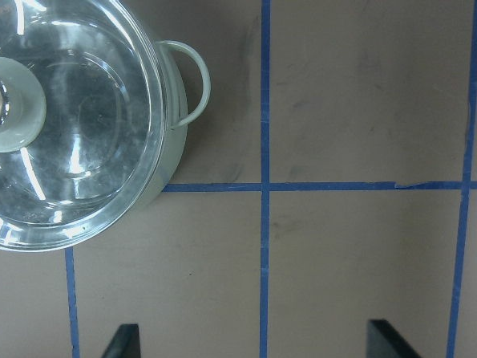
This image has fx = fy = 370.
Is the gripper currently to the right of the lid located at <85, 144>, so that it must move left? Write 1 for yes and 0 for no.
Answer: 1
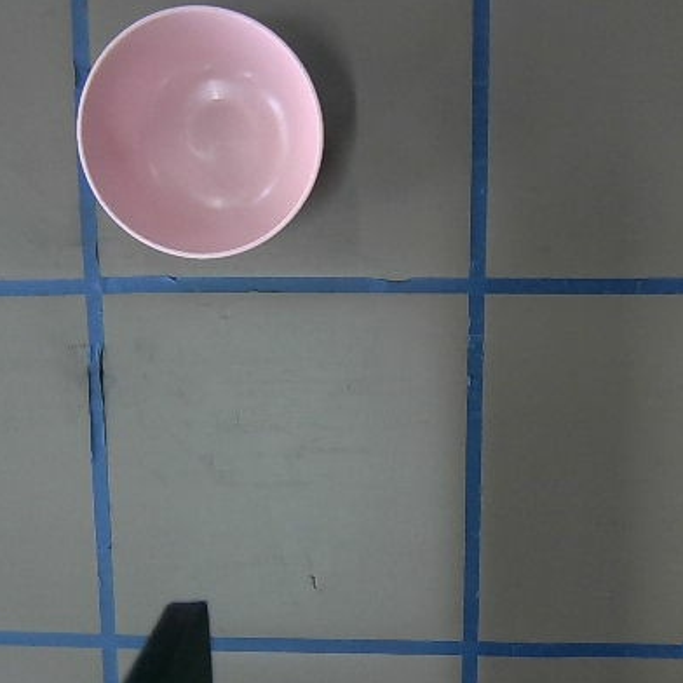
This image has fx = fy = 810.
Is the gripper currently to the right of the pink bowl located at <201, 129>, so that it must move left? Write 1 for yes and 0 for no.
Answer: 1
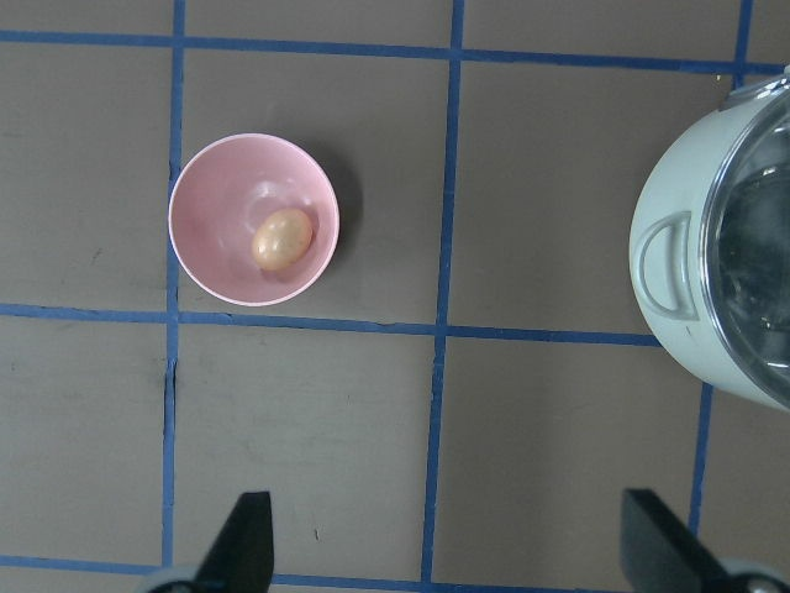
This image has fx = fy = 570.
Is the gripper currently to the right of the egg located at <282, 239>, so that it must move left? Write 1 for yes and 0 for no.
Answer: 1
